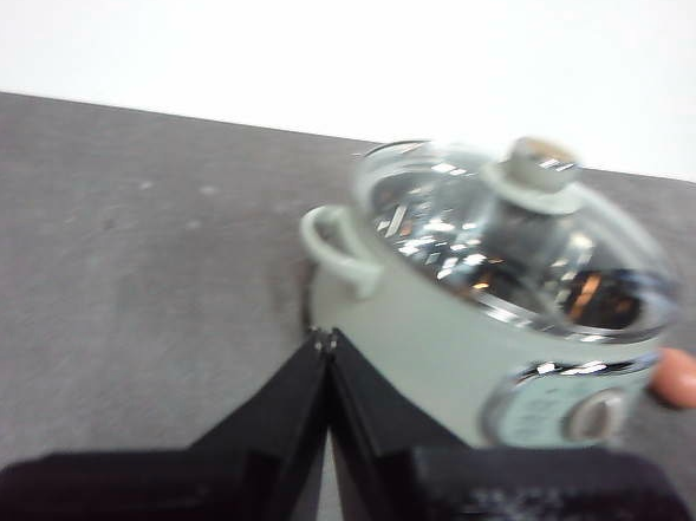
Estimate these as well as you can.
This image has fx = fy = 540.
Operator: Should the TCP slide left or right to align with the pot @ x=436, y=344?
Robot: Right
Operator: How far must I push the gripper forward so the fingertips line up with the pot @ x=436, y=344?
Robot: 0.159 m
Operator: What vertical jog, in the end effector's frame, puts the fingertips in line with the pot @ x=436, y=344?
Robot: 0.097 m down
